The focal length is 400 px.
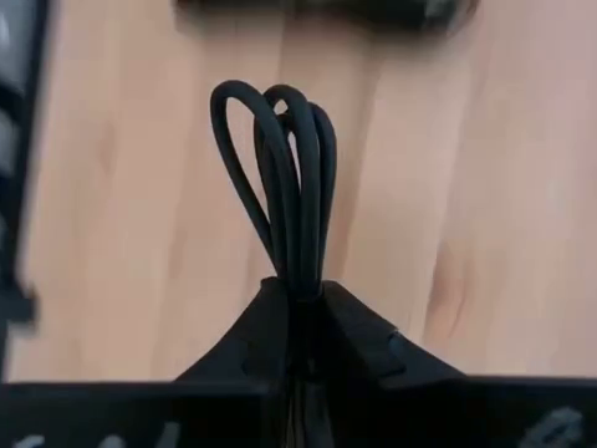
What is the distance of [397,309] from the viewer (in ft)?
0.648

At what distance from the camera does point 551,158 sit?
0.187 metres

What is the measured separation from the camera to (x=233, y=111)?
21.4 cm

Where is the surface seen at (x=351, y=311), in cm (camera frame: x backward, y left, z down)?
(-8.5, -1.1, 1.8)

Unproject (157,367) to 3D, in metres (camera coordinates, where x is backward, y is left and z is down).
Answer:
(-0.220, 0.080, 0.081)

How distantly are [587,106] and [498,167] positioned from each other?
0.043m

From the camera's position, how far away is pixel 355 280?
0.660 ft

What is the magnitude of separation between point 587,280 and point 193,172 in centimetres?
19.3

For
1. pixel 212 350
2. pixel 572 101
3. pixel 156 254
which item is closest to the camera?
pixel 212 350

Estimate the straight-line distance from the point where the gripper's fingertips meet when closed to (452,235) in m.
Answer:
0.110

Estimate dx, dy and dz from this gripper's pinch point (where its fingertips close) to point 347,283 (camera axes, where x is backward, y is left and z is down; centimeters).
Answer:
(-9.2, -2.3, 1.0)

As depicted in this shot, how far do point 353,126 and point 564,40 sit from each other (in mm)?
96

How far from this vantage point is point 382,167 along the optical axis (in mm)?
199

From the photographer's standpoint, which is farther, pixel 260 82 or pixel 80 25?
pixel 80 25

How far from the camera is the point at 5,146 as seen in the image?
0.240 meters

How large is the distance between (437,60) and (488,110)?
3.3 cm

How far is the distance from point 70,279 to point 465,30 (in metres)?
0.251

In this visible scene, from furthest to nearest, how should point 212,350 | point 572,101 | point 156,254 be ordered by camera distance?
1. point 156,254
2. point 572,101
3. point 212,350

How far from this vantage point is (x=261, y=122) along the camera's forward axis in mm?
91

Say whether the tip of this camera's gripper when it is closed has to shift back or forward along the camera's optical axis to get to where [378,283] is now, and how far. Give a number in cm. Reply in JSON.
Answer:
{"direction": "forward", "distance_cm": 9.0}

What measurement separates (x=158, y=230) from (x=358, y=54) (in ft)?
0.461

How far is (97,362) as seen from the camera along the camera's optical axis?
226mm

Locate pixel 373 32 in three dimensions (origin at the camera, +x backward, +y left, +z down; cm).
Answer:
(-20.0, -3.6, -9.3)

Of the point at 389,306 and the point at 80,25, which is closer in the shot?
the point at 389,306

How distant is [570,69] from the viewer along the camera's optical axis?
186 millimetres

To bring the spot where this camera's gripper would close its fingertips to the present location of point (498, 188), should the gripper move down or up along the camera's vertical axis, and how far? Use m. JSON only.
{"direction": "up", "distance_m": 0.035}

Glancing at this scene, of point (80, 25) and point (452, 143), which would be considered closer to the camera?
point (452, 143)
